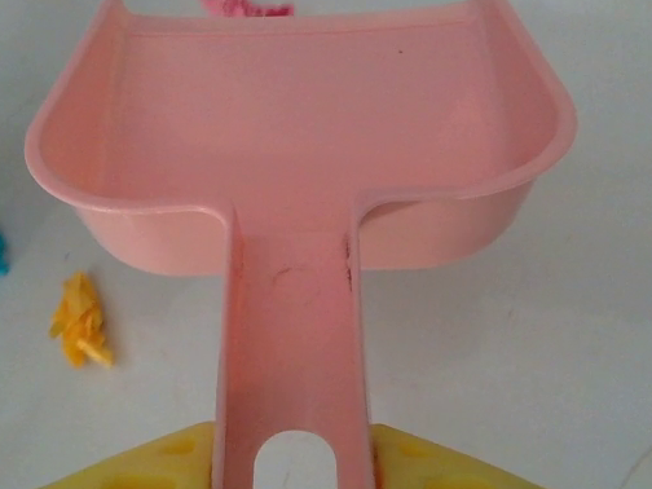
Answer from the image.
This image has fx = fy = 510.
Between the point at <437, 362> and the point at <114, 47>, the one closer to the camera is the point at <114, 47>.
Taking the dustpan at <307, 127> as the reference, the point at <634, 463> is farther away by 5.1 cm.
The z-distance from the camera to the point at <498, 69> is 16.7 cm.
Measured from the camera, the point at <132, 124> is 16.2 cm away.
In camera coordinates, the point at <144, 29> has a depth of 18.4 cm.
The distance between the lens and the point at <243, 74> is 17.5 cm.
